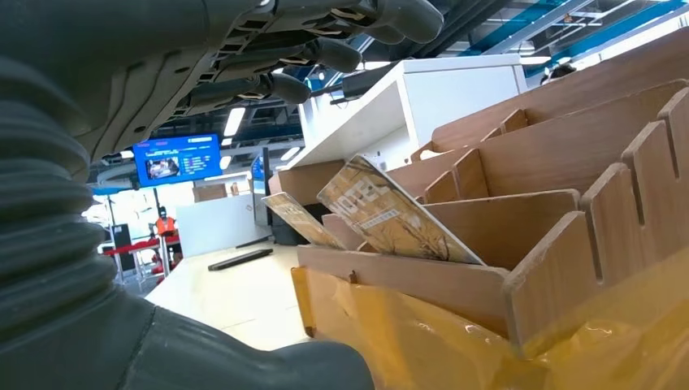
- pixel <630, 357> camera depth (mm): 87
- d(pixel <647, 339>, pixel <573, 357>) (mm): 31
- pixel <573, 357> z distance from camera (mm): 78
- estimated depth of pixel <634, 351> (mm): 88
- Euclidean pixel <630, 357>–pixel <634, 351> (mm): 3
